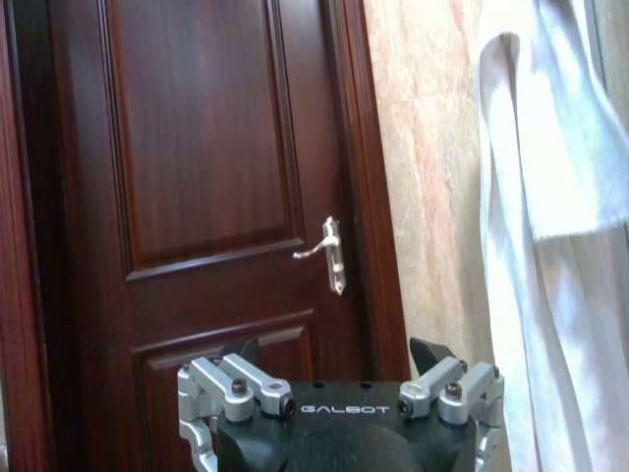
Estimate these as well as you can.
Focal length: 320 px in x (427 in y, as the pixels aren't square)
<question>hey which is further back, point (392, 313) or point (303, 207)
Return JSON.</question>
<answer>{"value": "point (303, 207)"}</answer>
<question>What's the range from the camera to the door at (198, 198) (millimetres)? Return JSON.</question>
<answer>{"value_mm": 804}</answer>
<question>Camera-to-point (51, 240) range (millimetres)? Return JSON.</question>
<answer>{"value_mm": 716}</answer>
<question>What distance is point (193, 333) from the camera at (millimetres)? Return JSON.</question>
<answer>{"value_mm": 787}</answer>
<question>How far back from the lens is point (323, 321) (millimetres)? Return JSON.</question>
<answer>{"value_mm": 810}</answer>
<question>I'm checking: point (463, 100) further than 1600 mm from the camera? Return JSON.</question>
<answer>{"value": false}</answer>
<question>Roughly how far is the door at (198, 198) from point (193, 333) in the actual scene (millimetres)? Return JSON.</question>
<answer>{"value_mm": 254}</answer>
